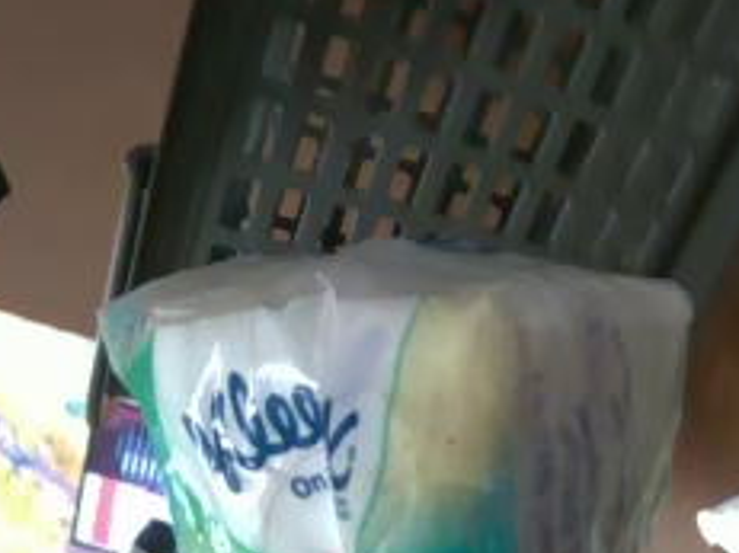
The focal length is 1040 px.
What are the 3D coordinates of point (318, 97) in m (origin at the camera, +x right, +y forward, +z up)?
(-0.021, 0.462, 0.077)

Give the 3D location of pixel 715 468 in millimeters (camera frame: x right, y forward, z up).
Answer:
(157, 453, -87)

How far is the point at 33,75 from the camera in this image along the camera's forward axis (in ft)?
2.891

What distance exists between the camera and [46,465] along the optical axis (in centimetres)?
270.7

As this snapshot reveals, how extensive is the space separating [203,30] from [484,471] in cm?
37.9

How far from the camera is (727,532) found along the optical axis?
30.3 centimetres

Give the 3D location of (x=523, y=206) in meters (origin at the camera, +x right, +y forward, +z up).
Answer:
(0.074, 0.490, 0.033)

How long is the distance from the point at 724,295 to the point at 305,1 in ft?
0.805

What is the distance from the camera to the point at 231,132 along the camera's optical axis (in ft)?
1.513

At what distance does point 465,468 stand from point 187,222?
0.413 m

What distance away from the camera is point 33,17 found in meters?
0.862

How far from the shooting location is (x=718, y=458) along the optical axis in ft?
1.487

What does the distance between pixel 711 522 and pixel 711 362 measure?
7.81 inches

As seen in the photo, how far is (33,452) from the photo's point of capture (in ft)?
8.853

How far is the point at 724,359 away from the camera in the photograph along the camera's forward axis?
0.482m

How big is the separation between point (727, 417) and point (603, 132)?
143mm

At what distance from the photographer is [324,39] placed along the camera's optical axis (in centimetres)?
45.1

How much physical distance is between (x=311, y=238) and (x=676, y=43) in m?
0.186
